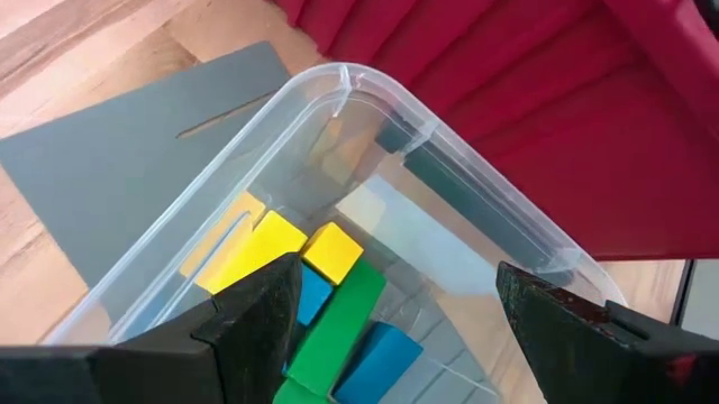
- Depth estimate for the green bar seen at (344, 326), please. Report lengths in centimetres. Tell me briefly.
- 23.2 cm from the camera.
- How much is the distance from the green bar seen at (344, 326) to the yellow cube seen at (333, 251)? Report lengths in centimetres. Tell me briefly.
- My estimate is 4.8 cm.
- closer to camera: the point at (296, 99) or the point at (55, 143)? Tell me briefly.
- The point at (296, 99) is closer.
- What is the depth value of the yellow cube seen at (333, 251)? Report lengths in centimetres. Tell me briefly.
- The camera is 23.0 cm from the yellow cube seen at (333, 251).
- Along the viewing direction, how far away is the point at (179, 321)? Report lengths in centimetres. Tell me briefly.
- Estimated at 6.7 cm.
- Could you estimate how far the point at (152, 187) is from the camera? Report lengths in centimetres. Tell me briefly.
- It's about 24.2 cm away.
